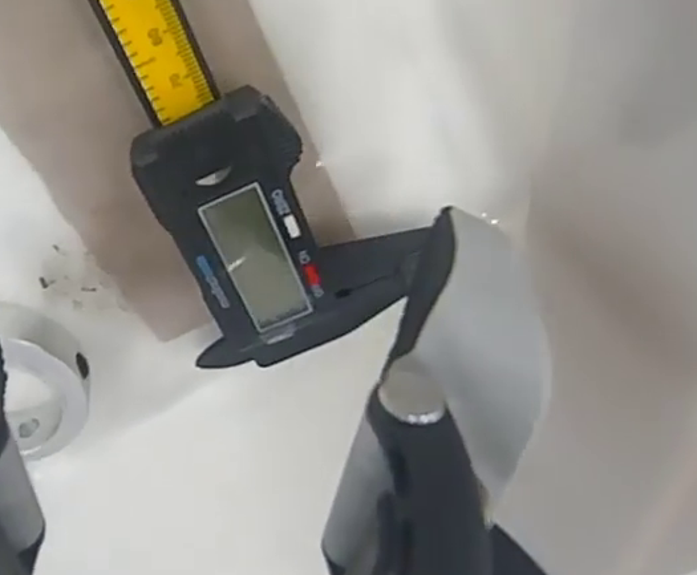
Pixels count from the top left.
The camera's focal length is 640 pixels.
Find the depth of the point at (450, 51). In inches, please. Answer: That's 5.9 inches.
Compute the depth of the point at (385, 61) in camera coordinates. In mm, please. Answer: Roughly 148 millimetres from the viewpoint.
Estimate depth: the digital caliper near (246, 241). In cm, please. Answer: The digital caliper near (246, 241) sits about 14.1 centimetres away.
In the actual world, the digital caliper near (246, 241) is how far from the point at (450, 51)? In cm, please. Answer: 6.3 centimetres
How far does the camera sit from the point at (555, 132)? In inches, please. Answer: Somewhere near 6.7 inches.
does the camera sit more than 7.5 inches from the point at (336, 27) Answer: Nope.
